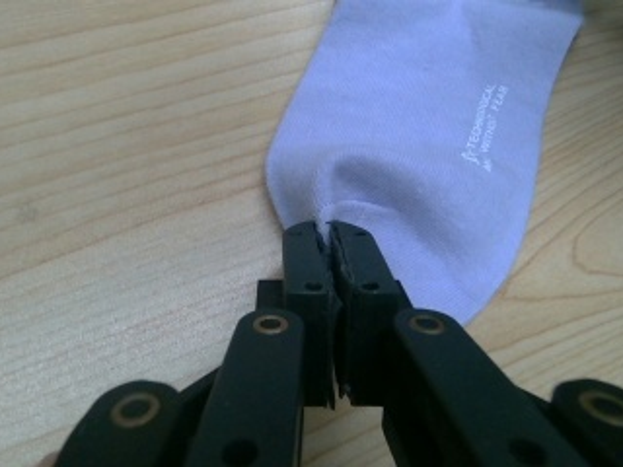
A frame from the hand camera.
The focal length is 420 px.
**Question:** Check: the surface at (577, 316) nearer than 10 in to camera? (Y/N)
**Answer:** Y.

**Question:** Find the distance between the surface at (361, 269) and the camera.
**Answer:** 3.2 in.

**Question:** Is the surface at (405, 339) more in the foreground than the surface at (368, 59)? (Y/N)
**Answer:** Y.

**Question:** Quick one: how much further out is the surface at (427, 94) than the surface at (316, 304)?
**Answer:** 2.4 in.

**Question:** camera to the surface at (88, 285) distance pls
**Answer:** 4.1 in.

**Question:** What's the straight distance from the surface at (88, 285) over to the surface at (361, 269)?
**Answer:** 2.8 in.

